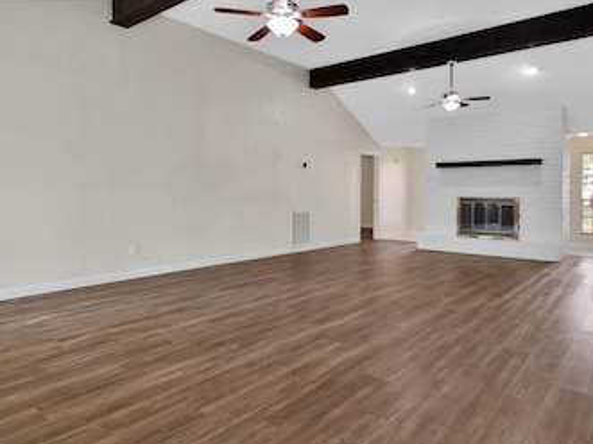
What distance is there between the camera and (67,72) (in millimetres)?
4861

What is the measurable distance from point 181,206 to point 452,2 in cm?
430

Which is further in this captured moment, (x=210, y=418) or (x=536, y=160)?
(x=536, y=160)

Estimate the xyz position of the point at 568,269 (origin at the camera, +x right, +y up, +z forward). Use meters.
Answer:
(4.12, -0.70, 6.61)

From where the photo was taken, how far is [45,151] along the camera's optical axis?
4752 mm

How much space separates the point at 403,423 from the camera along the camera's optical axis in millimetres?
2208

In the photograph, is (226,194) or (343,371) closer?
(343,371)

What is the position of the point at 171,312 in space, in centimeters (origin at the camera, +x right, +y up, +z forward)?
(-117, -83, 413)

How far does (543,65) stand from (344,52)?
3003 mm

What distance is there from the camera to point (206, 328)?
3673 mm

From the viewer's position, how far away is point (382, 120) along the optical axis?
9.25 m

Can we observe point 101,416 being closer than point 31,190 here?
Yes

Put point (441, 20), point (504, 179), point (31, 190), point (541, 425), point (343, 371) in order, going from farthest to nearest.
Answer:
1. point (504, 179)
2. point (441, 20)
3. point (31, 190)
4. point (343, 371)
5. point (541, 425)

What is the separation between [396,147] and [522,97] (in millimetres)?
3775

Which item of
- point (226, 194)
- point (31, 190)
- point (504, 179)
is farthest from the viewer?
point (504, 179)

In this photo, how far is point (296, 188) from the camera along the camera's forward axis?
8.03m

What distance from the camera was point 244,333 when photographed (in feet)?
11.6

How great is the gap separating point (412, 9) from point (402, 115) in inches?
145

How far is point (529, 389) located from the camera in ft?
8.44

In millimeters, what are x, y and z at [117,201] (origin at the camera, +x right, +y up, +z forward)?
(-2202, 271, 5404)

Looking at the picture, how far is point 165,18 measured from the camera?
5790 millimetres

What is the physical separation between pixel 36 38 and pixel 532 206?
25.5ft

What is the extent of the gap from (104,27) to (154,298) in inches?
128
